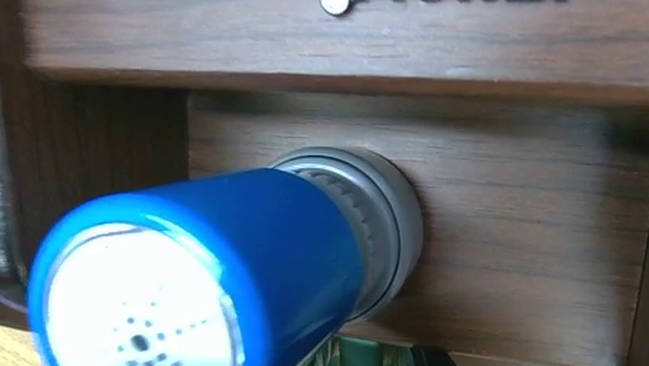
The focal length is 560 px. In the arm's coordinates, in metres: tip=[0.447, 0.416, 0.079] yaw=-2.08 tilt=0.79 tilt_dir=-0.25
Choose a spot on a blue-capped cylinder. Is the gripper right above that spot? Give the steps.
Blue-capped cylinder: pixel (180, 298)
Spot straight below the gripper: (362, 336)
Error right in the picture: about 0.010 m, ignoring height (the point only appears left of the landing spot because of the viewpoint)
Error up in the picture: about 0.026 m
Picture right, in the arm's axes = (cos(yaw), sin(yaw)) = (cos(-2.08), sin(-2.08)) = (-0.487, -0.873)
Picture up, in the arm's axes = (-sin(yaw), cos(yaw)) = (0.873, -0.487)
Move = error right * picture right + error up * picture up = 0.010 * (-0.487, -0.873) + 0.026 * (0.873, -0.487) = (0.018, -0.021) m
New position = tip + move = (0.447, 0.416) + (0.018, -0.021) = (0.465, 0.395) m
Length of the move = sqrt(0.018^2 + (-0.021)^2) = 0.028 m
Lined up (within 0.02 m)? 0.028 >= 0.02, so no
